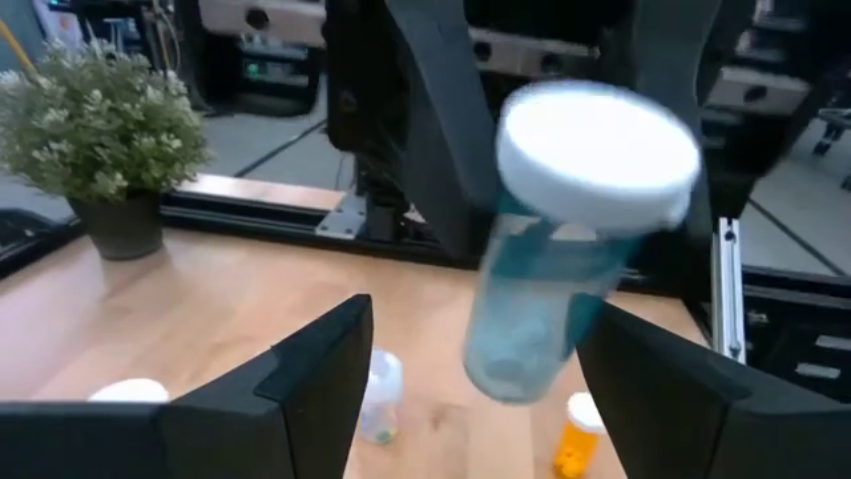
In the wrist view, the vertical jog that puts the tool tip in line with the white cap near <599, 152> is 4.8 cm up.
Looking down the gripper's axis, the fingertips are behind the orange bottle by 11.6 cm.
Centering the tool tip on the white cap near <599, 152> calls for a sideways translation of 1.1 cm to the right.
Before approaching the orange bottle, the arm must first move 8.6 cm to the right and 14.6 cm down.
